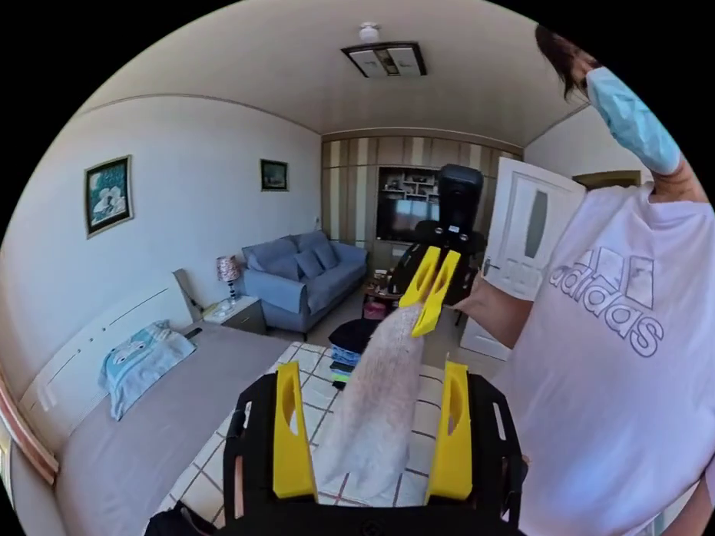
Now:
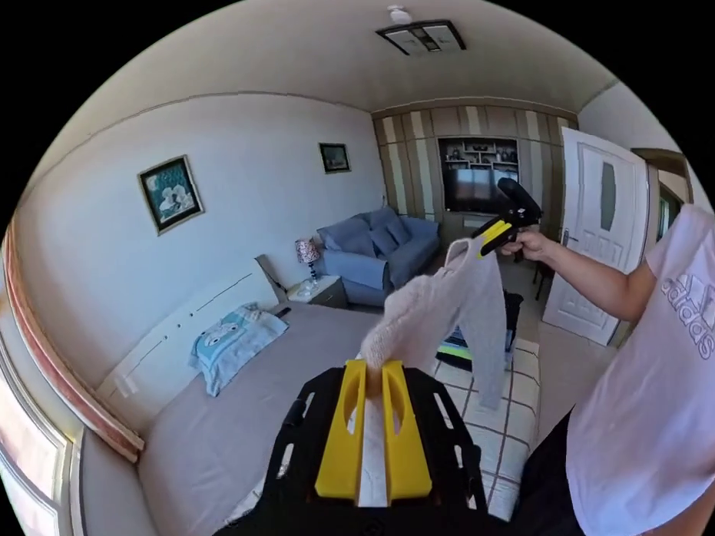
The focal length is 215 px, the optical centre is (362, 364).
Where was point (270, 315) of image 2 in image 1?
[179, 336]
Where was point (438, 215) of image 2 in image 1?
[369, 243]
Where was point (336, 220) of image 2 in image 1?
[264, 239]
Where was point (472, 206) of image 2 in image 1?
[403, 237]
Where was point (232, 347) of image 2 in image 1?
[137, 368]
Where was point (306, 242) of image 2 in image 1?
[227, 259]
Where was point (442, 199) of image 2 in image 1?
[374, 227]
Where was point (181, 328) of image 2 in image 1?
[93, 342]
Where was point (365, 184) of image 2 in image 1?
[300, 206]
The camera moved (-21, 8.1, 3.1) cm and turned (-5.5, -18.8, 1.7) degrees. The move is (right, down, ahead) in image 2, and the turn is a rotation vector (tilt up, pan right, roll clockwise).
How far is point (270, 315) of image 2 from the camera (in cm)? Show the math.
Match in image 1: (179, 336)
Lens distortion: too large to triangulate
Estimated depth ≈ 188.0 cm
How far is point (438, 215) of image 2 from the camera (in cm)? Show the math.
Match in image 1: (369, 243)
Lens distortion: too large to triangulate
Estimated depth ≈ 335.2 cm
